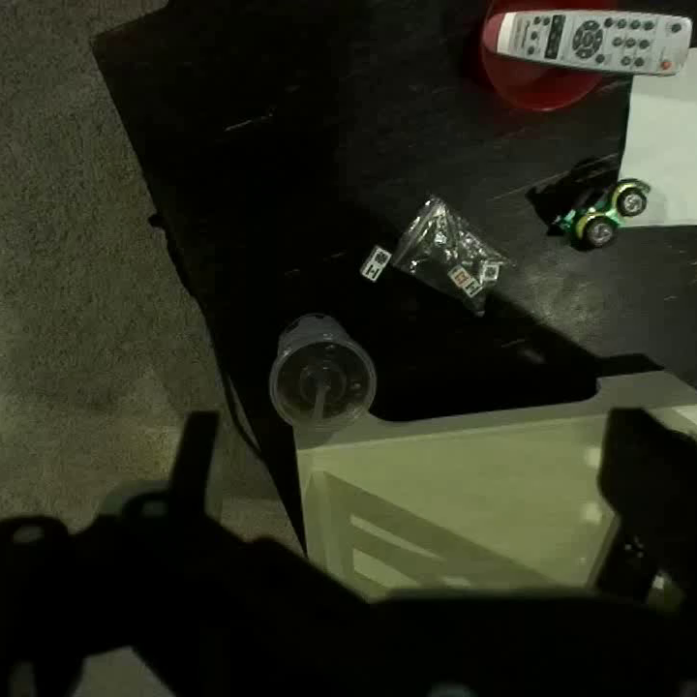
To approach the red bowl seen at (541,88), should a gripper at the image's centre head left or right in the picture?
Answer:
right
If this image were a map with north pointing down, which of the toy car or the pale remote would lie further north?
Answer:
the toy car
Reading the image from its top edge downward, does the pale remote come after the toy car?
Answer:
no
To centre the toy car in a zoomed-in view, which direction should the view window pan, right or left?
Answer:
right
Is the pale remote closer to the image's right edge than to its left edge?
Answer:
yes
